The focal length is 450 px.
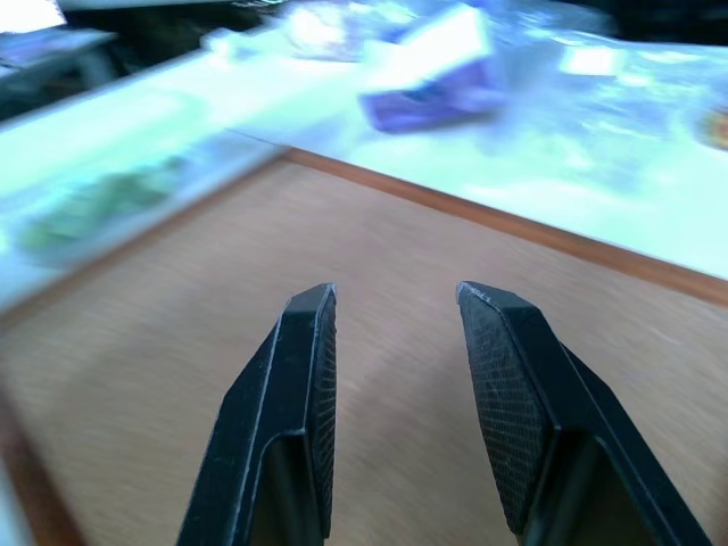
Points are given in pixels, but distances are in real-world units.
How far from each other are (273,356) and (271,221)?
0.281 m

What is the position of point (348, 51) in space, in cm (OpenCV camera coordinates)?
(-1.4, -31.3, 63.2)

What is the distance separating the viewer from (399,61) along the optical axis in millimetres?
394

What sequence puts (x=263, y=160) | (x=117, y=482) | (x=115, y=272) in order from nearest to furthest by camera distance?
(x=117, y=482) → (x=115, y=272) → (x=263, y=160)

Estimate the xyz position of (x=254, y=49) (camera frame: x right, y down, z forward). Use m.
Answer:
(-0.186, -0.398, 0.795)

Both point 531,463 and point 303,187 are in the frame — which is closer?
point 531,463

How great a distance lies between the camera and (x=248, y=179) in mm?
392

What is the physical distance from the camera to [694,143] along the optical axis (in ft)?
1.074

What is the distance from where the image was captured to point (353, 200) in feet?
1.124

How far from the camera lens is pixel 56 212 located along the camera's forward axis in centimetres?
37.2

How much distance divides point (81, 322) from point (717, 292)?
36.0 cm

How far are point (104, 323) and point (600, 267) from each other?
296 millimetres

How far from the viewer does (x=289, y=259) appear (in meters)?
0.300

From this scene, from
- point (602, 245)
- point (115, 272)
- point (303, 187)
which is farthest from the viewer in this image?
point (303, 187)

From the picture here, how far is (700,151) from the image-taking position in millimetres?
322

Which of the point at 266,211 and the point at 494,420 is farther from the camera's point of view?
the point at 266,211

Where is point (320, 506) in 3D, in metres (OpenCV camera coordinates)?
(-0.006, 0.034, 0.065)

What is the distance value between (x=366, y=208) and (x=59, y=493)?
241 millimetres

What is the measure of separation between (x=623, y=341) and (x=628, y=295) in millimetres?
33

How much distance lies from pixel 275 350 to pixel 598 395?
0.155 feet

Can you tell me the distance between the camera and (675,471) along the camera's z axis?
6.44 inches

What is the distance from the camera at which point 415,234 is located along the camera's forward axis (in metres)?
0.297

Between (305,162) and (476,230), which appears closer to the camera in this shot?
(476,230)
